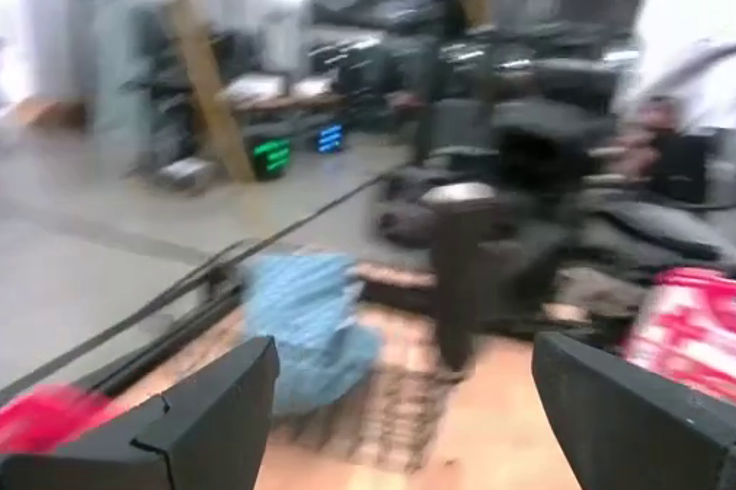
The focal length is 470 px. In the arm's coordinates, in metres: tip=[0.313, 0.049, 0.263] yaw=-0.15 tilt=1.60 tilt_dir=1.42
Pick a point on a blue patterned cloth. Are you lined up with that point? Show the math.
Blue patterned cloth: pixel (298, 307)
Where the gripper would land, going straight down: below the picture
Gap right in the picture ≈ -0.059 m
Gap up in the picture ≈ 0.350 m
Picture right, in the arm's axes = (cos(yaw), sin(yaw)) = (cos(-0.15), sin(-0.15)) = (0.989, -0.149)
Picture up, in the arm's axes = (-sin(yaw), cos(yaw)) = (0.149, 0.989)
Move = gap right · picture right + gap up · picture up = -0.059 · (0.989, -0.149) + 0.350 · (0.149, 0.989) = (-0.006, 0.355) m
Goal = tip + move = (0.313, 0.049) + (-0.006, 0.355) = (0.307, 0.404) m
Length of the move = √((-0.006)² + 0.355²) = 0.355 m
Lined up (within 0.02 m)? 0.355 ≥ 0.02, so no
